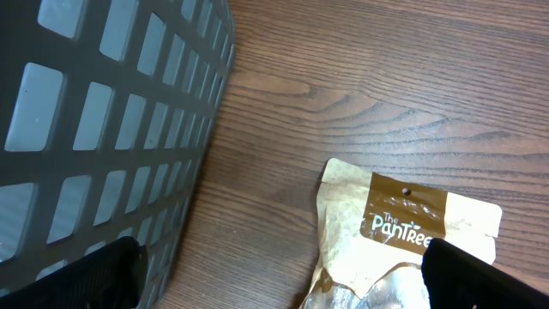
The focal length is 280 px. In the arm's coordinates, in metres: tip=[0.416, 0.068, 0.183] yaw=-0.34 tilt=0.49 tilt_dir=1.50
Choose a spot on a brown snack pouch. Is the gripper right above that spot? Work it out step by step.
Brown snack pouch: pixel (383, 215)
Going straight down, the gripper lands at: (300, 192)
Error right in the picture ≈ 0.074 m
Error up in the picture ≈ -0.015 m
Picture right, in the arm's axes = (cos(yaw), sin(yaw)) = (cos(-0.34), sin(-0.34)) = (0.943, -0.333)
Picture up, in the arm's axes = (-sin(yaw), cos(yaw)) = (0.333, 0.943)
Move = error right × picture right + error up × picture up = 0.074 × (0.943, -0.333) + (-0.015) × (0.333, 0.943) = (0.065, -0.039) m
Target = tip + move = (0.416, 0.068) + (0.065, -0.039) = (0.481, 0.029) m
Length of the move = √(0.065² + (-0.039)²) = 0.076 m
Lined up (within 0.02 m)? 0.076 ≥ 0.02, so no
